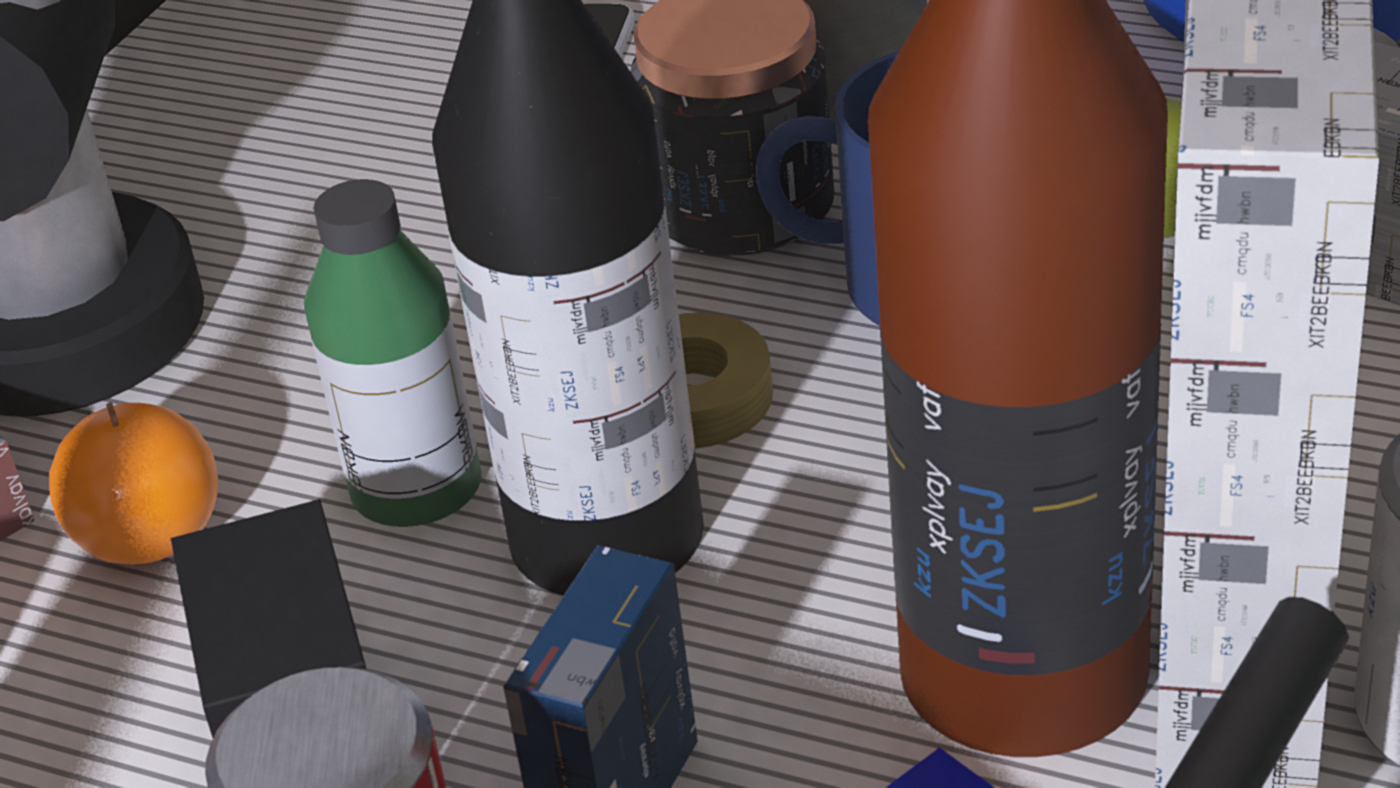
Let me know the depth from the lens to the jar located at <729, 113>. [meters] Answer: 1.022 m
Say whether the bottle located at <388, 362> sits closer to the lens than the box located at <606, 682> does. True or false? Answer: false
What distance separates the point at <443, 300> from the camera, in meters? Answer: 0.912 m
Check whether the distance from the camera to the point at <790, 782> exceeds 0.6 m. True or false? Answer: true
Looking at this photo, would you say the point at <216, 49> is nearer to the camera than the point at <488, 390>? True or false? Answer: false
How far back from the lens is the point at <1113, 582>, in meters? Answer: 0.790 m
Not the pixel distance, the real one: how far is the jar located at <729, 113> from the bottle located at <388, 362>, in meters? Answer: 0.205 m
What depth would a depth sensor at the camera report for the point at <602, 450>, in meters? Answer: 0.866 m
